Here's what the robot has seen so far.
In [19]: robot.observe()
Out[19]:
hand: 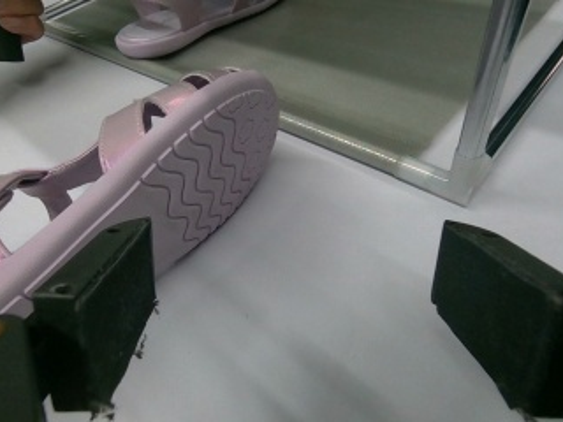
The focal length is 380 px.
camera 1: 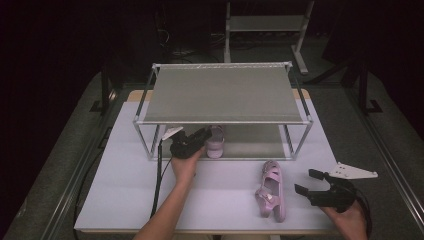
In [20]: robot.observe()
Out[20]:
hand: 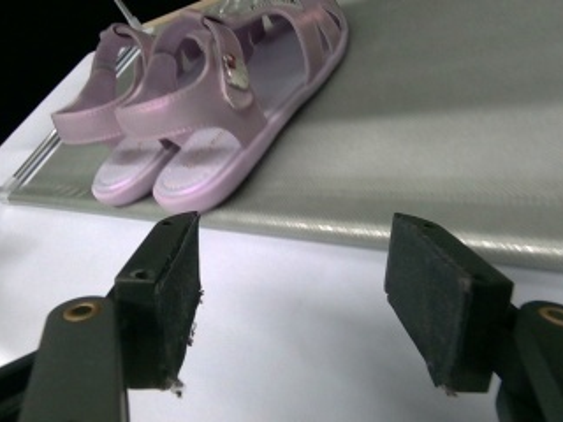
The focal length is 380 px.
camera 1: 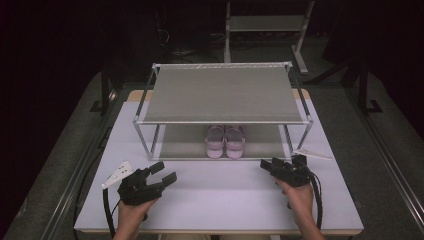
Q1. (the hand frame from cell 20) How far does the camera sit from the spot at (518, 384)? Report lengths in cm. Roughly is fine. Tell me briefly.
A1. Roughly 7 cm from the viewpoint.

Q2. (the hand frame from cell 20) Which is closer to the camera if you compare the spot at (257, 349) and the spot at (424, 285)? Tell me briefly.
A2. It's the spot at (424, 285).

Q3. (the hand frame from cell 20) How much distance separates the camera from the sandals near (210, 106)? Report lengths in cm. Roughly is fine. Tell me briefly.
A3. Depth: 16 cm.

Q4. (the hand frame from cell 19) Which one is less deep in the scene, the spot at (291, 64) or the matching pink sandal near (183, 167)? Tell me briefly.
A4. Should be the matching pink sandal near (183, 167).

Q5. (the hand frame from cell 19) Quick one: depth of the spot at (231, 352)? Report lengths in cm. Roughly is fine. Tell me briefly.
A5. Roughly 14 cm from the viewpoint.

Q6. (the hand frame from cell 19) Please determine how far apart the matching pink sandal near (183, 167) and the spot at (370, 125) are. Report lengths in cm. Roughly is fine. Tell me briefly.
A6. 12 cm

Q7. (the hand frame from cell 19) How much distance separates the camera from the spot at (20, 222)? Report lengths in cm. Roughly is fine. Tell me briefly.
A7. Its depth is about 20 cm.

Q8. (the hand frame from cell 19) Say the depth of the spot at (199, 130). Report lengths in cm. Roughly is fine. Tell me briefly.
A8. 13 cm, roughly.

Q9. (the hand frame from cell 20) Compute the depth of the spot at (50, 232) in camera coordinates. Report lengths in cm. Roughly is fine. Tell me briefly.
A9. Around 28 cm.

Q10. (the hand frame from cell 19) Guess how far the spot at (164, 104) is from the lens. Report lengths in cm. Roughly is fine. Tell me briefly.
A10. That's 14 cm.

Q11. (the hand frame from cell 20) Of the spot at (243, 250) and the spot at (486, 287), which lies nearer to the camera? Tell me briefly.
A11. The spot at (486, 287), I think.

